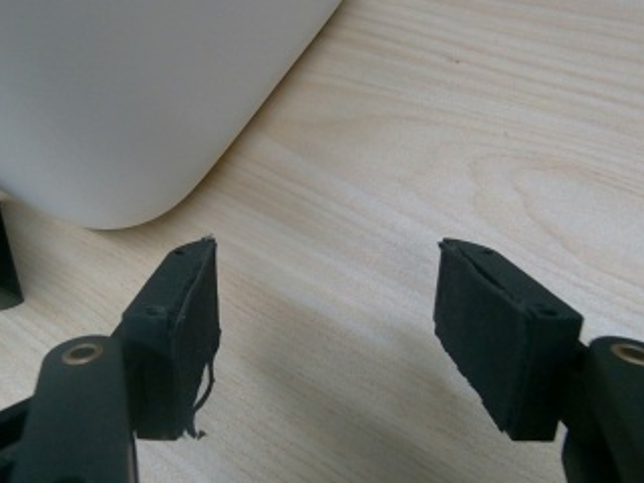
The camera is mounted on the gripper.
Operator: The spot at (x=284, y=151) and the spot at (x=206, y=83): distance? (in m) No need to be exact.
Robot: 0.04 m
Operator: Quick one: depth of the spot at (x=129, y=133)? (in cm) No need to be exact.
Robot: 11 cm
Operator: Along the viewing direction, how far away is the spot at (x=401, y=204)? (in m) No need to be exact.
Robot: 0.14 m
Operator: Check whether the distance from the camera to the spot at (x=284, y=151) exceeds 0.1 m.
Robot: yes
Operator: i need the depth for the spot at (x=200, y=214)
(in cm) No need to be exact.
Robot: 14 cm
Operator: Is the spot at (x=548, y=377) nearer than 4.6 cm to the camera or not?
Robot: no
